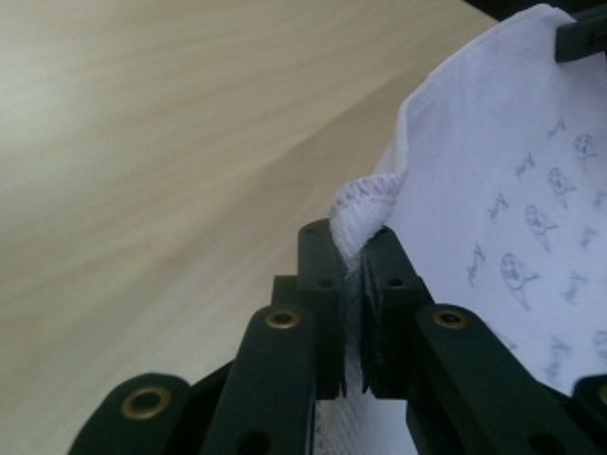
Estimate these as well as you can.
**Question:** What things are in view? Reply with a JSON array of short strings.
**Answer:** ["black gripper fingers", "white printed cloth", "wooden surface"]

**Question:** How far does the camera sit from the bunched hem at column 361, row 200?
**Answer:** 110 mm

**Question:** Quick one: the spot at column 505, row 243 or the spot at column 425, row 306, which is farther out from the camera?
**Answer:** the spot at column 505, row 243

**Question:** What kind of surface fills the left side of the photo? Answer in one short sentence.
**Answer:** It is a smooth, light-coloured surface with a wood grain.

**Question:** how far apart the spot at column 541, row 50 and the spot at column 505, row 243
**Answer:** 126 mm

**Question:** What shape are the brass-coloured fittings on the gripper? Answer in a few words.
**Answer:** Round, like rings

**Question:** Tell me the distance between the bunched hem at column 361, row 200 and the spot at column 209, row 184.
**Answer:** 122 mm

